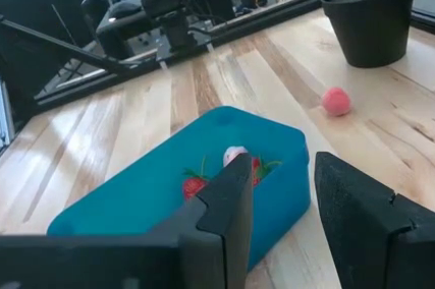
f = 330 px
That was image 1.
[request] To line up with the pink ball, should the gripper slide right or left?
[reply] Right
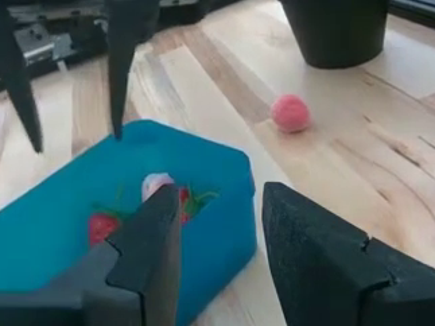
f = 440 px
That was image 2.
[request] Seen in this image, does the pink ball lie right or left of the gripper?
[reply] Right
